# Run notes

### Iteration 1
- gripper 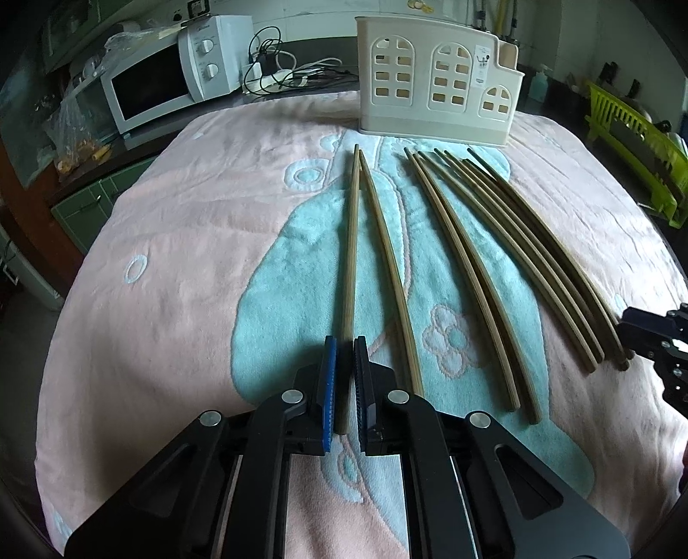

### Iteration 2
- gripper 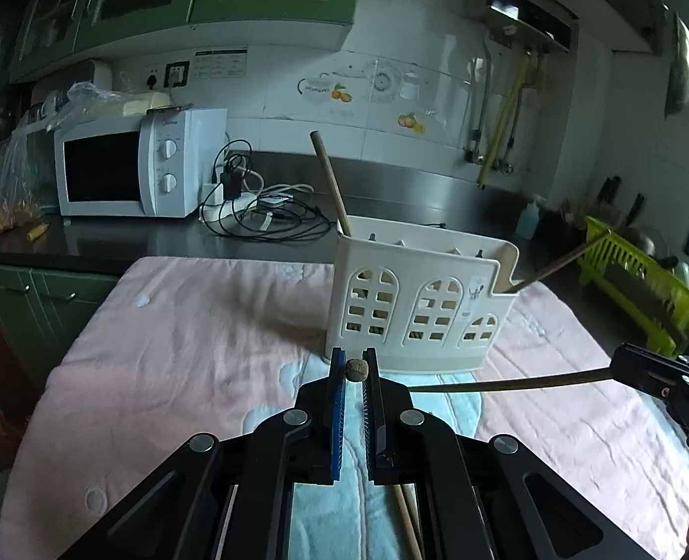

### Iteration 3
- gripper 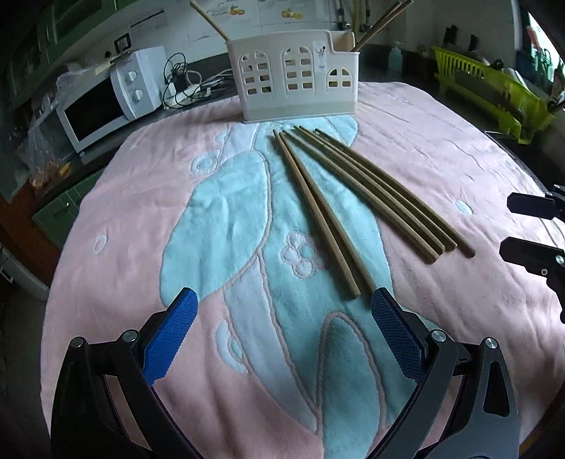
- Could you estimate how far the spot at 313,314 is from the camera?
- Depth: 5.1 in.
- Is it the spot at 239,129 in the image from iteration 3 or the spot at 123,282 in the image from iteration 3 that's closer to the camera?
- The spot at 123,282 in the image from iteration 3 is nearer the lens.
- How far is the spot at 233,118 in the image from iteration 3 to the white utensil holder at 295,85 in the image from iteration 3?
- It comes to 5.1 in.
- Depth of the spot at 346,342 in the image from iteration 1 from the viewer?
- Roughly 5.0 in from the viewpoint.
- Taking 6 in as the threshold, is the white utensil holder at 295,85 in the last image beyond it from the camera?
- Yes
